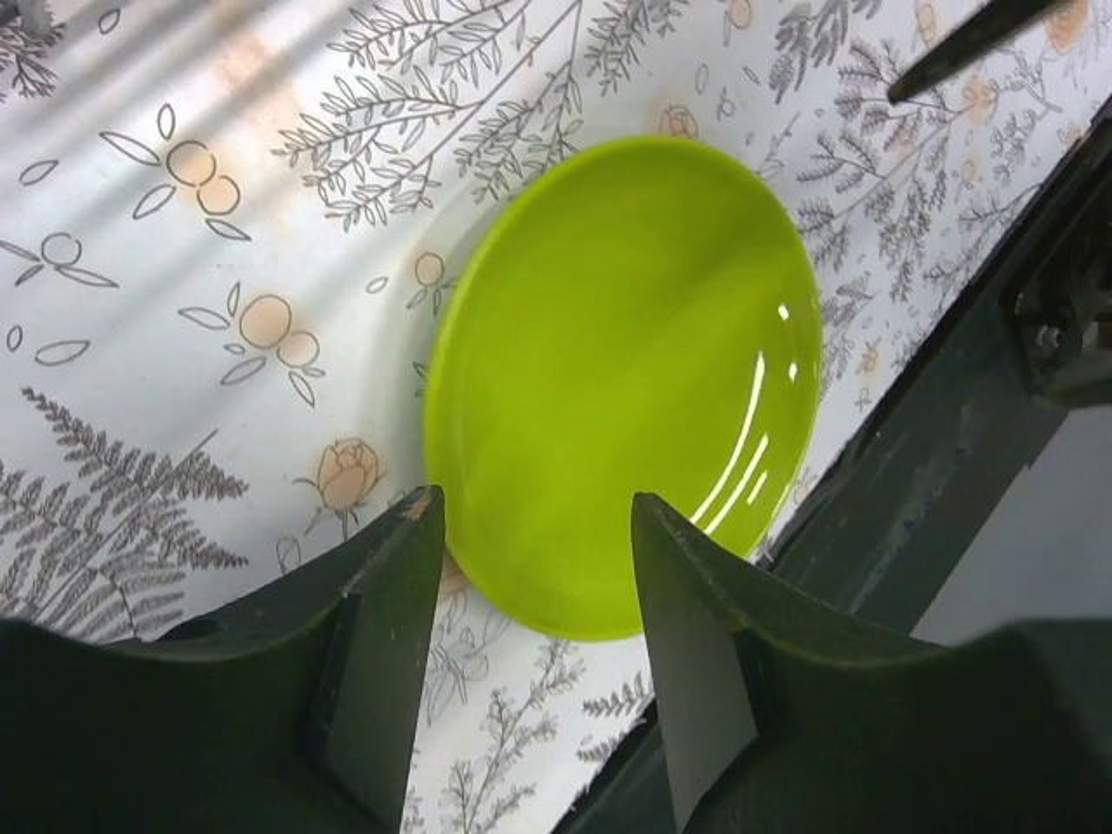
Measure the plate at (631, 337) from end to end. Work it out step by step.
True size ~ 15.0 cm
Edge pixels: (525, 622), (721, 152)
Size in the image = sqrt((721 - 525)**2 + (622 - 152)**2) = 509 px
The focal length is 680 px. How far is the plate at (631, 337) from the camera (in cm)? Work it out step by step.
Depth = focal length * true size / size in the image = 680 * 15.0 / 509 = 20.0 cm
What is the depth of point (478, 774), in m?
0.224
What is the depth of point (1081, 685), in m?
0.032
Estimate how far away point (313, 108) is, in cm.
15.5
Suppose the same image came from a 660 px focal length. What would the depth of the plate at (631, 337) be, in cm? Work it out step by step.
Depth = focal length * true size / size in the image = 660 * 15.0 / 509 = 19.4 cm
